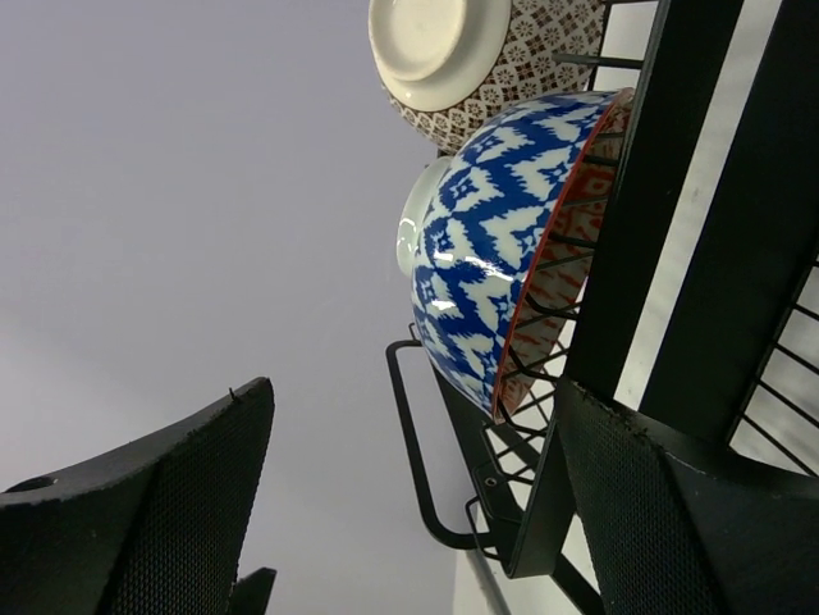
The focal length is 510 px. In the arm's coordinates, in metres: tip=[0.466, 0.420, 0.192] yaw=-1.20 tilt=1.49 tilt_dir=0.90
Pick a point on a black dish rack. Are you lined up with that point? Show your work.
Black dish rack: pixel (751, 268)
Where the gripper would land if it went straight down: (455, 376)
Error right in the picture ≈ -0.006 m (measured parallel to the ground, though from here the point appears right of the landing spot)
Error up in the picture ≈ 0.040 m
Picture right, in the arm's axes = (cos(yaw), sin(yaw)) = (cos(-1.20), sin(-1.20)) = (0.362, -0.932)
Picture up, in the arm's axes = (-sin(yaw), cos(yaw)) = (0.932, 0.362)
Move = error right * picture right + error up * picture up = -0.006 * (0.362, -0.932) + 0.040 * (0.932, 0.362) = (0.035, 0.020) m
New position = tip + move = (0.466, 0.420) + (0.035, 0.020) = (0.501, 0.440) m
Length of the move = sqrt(0.035^2 + 0.020^2) = 0.040 m
Lined up (within 0.02 m)? 0.040 >= 0.02, so no
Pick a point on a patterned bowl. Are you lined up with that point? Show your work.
Patterned bowl: pixel (502, 217)
Where the gripper would land if it went straight down: (455, 376)
Error right in the picture ≈ 0.034 m
Error up in the picture ≈ 0.038 m
Picture right, in the arm's axes = (cos(yaw), sin(yaw)) = (cos(-1.20), sin(-1.20)) = (0.362, -0.932)
Picture up, in the arm's axes = (-sin(yaw), cos(yaw)) = (0.932, 0.362)
Move = error right * picture right + error up * picture up = 0.034 * (0.362, -0.932) + 0.038 * (0.932, 0.362) = (0.048, -0.018) m
New position = tip + move = (0.466, 0.420) + (0.048, -0.018) = (0.514, 0.402) m
Length of the move = sqrt(0.048^2 + (-0.018)^2) = 0.051 m
Lined up (within 0.02 m)? 0.051 >= 0.02, so no
